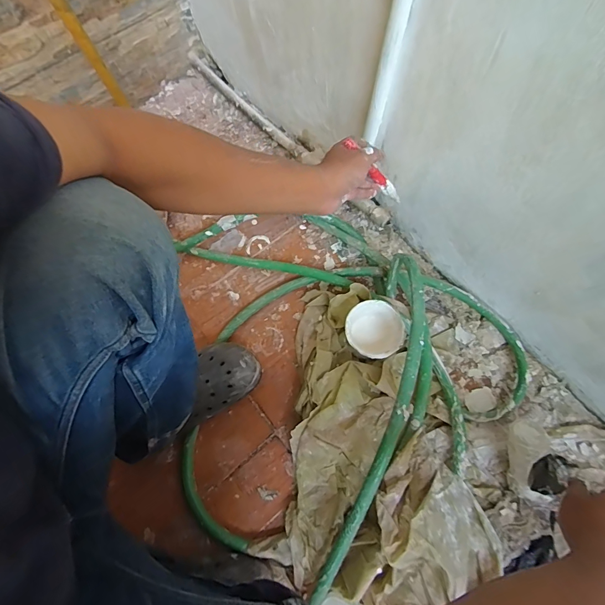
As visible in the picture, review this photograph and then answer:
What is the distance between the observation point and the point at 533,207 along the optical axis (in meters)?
0.47

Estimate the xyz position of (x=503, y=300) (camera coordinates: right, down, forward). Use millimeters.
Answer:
(348, -3, 630)

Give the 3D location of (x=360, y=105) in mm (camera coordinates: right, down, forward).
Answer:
(95, -320, 593)

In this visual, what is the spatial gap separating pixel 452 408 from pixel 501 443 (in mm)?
121

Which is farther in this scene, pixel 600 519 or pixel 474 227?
pixel 474 227

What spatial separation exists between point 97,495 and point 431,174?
631mm

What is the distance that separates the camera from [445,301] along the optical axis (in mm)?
713

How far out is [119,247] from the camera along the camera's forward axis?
0.25 m

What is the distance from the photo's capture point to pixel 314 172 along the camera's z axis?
0.42m

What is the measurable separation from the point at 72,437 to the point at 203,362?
0.28 m

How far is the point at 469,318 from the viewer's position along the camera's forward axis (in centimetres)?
68.8

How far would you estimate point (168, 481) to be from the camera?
23.91 inches

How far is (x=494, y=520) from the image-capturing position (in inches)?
21.03

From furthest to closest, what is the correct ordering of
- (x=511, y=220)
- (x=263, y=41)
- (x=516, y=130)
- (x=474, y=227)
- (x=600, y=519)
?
(x=263, y=41)
(x=474, y=227)
(x=511, y=220)
(x=516, y=130)
(x=600, y=519)

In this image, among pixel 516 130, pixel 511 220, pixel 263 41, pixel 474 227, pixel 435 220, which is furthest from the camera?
pixel 263 41

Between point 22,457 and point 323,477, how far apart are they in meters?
0.42

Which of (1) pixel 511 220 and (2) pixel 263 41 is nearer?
(1) pixel 511 220

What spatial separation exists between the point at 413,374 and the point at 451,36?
0.41 m

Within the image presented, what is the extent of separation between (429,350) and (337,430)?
199 millimetres

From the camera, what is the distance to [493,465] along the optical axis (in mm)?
596

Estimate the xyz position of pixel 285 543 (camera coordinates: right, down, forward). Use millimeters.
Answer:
(-25, 361, 546)

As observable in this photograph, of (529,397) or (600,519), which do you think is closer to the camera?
(600,519)

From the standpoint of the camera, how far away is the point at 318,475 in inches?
22.92
